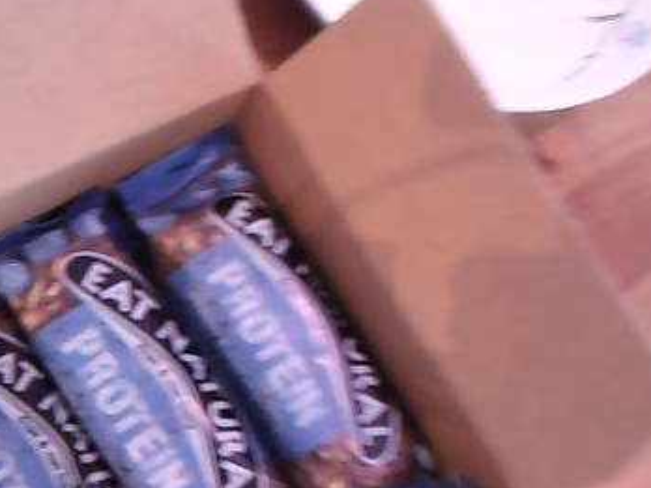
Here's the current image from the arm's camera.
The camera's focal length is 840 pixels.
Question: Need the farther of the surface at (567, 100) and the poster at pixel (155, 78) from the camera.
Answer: no poster in view

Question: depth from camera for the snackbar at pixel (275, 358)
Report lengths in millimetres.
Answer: 247

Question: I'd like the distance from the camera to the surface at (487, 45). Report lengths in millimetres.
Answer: 366

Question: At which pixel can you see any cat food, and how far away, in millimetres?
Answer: can't see any cat food

